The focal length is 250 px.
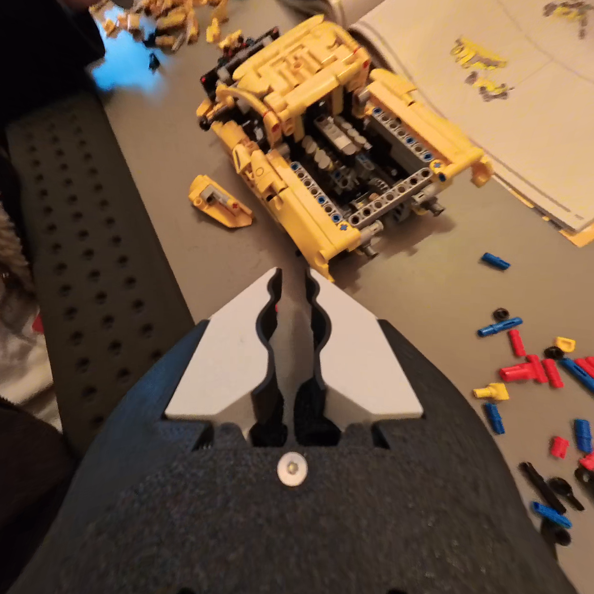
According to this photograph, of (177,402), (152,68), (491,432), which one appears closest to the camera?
(177,402)

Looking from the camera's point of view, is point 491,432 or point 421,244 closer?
point 491,432

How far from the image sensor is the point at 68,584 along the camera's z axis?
3.7 cm

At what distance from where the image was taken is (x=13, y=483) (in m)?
0.121

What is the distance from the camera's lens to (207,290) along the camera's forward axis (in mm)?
201

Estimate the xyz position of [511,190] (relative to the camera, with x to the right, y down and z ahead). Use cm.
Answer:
(15.2, -7.5, 17.6)

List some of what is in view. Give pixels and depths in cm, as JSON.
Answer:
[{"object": "part-built yellow car model", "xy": [321, 128], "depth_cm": 16.2}]

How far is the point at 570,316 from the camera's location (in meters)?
0.149

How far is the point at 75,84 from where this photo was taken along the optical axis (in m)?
0.280

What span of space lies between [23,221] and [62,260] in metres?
0.071

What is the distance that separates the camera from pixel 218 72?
0.223 metres

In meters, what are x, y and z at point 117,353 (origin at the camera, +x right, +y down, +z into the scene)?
(-0.125, 0.039, 0.174)

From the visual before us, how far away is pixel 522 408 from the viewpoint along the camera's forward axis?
14.1 centimetres

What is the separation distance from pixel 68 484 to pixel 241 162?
22.6 cm

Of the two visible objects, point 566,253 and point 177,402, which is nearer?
point 177,402

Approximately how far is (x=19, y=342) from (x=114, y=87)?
298mm

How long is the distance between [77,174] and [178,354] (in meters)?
0.262

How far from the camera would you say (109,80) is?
0.981ft
